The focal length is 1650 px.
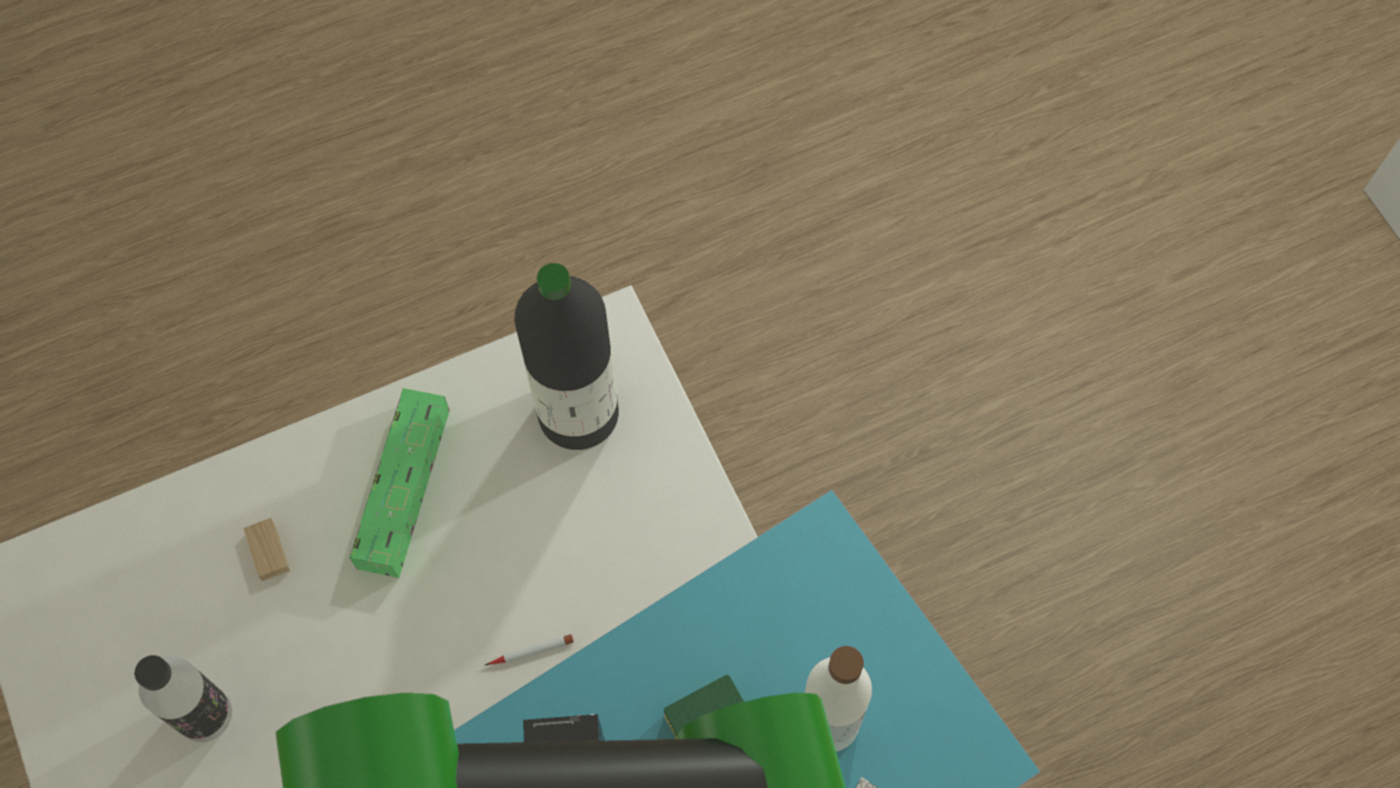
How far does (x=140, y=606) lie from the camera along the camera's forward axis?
1696 mm

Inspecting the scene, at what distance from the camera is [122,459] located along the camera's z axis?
8.127 ft

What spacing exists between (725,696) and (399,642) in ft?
1.110

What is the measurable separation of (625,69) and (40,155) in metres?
0.968

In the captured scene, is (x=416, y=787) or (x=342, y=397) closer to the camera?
(x=416, y=787)

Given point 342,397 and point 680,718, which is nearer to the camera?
point 680,718

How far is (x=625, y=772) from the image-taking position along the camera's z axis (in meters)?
0.905

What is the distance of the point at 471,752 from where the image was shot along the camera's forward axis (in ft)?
2.841

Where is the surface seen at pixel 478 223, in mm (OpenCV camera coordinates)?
(-355, -273, 2638)

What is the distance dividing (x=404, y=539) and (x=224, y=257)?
1089 millimetres

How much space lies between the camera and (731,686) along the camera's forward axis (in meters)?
1.630

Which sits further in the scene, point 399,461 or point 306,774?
point 399,461

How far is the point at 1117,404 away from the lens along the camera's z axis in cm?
250.4

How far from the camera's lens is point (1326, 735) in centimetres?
229.8

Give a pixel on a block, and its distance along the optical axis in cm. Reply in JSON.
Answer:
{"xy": [266, 549], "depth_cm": 170.3}

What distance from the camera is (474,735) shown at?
1.639 m

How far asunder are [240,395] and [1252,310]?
1569mm

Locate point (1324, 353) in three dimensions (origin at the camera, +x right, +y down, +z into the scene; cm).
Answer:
(96.1, -6.2, 253.6)
